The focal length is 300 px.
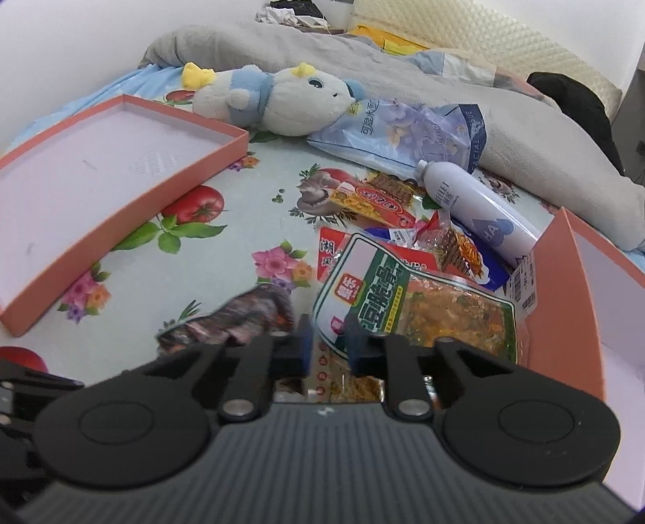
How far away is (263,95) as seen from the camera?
1.173ft

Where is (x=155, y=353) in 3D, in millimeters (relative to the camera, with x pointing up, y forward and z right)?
(-66, 182, -118)

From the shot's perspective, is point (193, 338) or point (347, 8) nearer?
point (193, 338)

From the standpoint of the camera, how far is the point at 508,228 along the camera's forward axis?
304 millimetres

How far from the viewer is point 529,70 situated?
1175mm

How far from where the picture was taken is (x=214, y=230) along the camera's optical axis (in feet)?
0.897

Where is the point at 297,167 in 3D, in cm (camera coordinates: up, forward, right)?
(12.1, 37.3, -3.3)

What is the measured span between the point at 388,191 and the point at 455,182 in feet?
0.290

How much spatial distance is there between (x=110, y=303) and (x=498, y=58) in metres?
1.989

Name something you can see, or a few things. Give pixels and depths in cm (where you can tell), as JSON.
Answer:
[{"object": "green-labelled snack pack", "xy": [415, 307]}, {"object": "pink box", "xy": [565, 303], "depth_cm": 16.3}, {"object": "white spray bottle", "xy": [476, 210], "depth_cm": 32.6}, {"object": "empty pink tray", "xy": [119, 169], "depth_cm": 30.2}]

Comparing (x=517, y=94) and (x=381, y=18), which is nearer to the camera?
(x=517, y=94)

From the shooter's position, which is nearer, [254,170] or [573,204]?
[254,170]

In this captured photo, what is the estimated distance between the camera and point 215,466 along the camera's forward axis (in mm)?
40

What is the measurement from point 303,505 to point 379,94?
0.553 m

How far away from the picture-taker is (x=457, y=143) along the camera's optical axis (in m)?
0.362

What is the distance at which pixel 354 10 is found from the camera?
54.66 inches

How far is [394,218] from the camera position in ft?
1.017

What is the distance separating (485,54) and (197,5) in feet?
5.198
